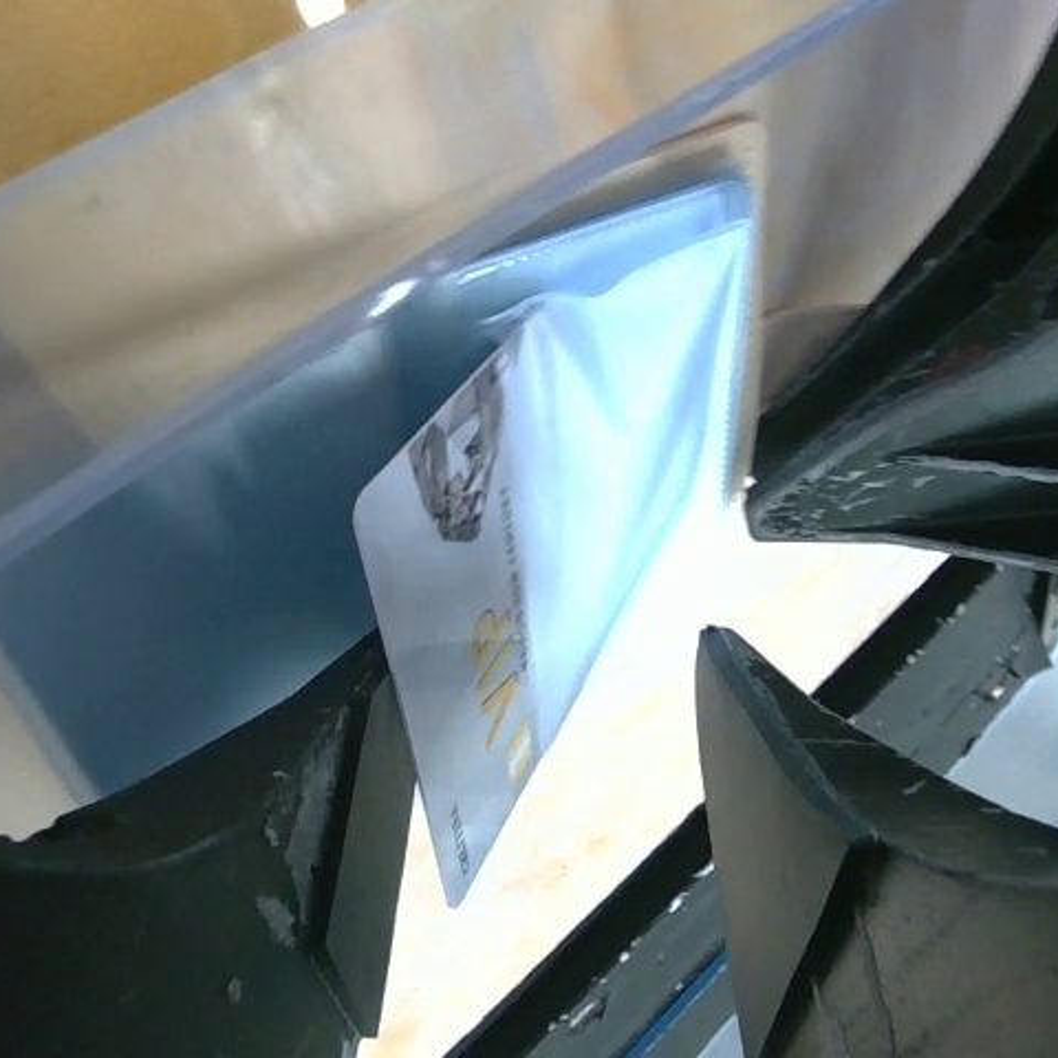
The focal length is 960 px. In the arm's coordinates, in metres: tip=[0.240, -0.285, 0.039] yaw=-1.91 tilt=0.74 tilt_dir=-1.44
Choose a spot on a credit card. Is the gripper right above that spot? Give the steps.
Credit card: at (488, 642)
Where the gripper would land: (501, 611)
Error right in the image ≈ -0.003 m
Error up in the image ≈ -0.005 m
Image right, in the arm's axes = (cos(yaw), sin(yaw)) = (cos(-1.91), sin(-1.91)) = (-0.333, -0.943)
Image up, in the arm's axes = (-sin(yaw), cos(yaw)) = (0.943, -0.333)
Move = error right × image right + error up × image up = -0.003 × (-0.333, -0.943) + (-0.005) × (0.943, -0.333) = (-0.004, 0.004) m
New position = tip + move = (0.240, -0.285) + (-0.004, 0.004) = (0.236, -0.281) m
Distance to move = √((-0.004)² + 0.004²) = 0.006 m
Lined up (within 0.02 m)? 0.006 < 0.02, so yes
